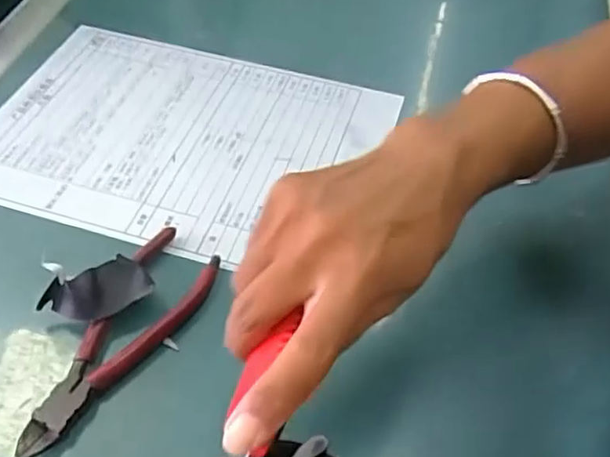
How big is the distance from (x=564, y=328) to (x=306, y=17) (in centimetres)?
54.9

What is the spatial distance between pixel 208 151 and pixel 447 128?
215mm

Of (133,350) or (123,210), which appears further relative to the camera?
(123,210)

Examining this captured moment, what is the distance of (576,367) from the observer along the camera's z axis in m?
0.361

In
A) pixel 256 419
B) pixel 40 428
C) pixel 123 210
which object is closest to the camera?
pixel 256 419

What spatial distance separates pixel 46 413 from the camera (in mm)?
315

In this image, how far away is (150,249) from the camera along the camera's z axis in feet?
1.293

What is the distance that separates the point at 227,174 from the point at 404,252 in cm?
22.9

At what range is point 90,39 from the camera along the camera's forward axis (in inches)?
21.33

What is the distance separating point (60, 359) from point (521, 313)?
279 millimetres

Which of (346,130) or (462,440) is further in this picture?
(346,130)

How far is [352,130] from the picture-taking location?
485 mm

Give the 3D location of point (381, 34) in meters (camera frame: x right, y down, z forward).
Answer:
(0.099, -0.252, 0.809)

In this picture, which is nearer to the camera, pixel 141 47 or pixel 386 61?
pixel 141 47

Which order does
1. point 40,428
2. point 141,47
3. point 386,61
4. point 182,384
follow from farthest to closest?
1. point 386,61
2. point 141,47
3. point 182,384
4. point 40,428

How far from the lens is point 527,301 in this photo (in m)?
0.397

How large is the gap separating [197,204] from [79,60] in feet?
0.658

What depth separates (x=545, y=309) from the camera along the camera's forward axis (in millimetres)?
395

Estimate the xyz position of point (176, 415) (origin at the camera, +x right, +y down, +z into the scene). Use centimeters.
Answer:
(-7.0, 10.1, 33.1)

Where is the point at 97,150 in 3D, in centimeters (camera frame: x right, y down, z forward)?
(-15.3, -5.8, 45.4)

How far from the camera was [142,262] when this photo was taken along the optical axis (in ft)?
1.278

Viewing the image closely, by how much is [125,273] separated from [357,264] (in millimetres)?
181

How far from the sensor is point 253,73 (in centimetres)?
52.5
